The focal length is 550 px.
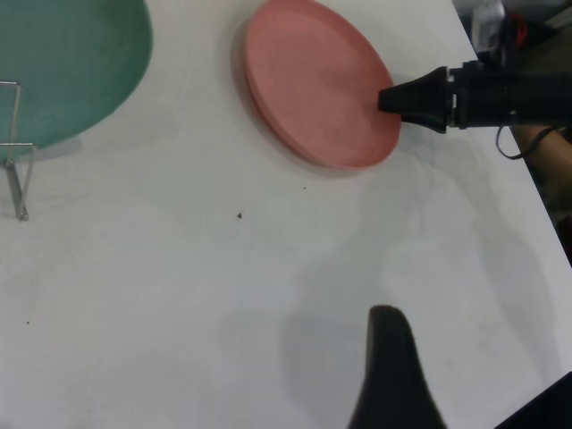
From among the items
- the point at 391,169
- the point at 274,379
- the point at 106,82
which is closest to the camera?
the point at 106,82

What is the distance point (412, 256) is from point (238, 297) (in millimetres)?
217

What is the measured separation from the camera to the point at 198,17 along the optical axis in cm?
51.9

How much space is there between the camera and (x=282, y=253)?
1.551 feet

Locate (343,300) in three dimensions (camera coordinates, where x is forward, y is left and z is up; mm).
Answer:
(492, -46, -72)

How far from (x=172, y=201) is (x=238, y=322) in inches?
4.24

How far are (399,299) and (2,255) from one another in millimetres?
345

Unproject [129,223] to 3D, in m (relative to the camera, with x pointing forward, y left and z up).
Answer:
(0.403, 0.119, -0.002)

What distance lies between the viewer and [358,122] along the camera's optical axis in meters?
0.595

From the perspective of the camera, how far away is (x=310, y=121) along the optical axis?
552 millimetres

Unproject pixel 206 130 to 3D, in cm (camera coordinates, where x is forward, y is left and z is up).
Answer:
(47.5, 7.5, 7.9)

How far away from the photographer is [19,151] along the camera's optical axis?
14.06 inches

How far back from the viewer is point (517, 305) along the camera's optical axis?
64.2cm

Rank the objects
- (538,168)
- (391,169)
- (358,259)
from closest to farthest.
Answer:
(358,259)
(391,169)
(538,168)

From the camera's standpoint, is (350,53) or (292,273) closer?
(292,273)

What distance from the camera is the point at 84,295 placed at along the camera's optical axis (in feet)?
1.204

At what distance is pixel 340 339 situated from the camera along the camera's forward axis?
0.474 m

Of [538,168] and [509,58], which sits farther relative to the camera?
[538,168]

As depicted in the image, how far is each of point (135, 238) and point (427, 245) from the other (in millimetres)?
321

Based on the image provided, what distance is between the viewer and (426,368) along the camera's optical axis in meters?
0.519

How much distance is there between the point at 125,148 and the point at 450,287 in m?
0.361

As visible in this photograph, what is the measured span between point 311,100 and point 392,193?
0.132m

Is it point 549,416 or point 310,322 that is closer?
point 310,322
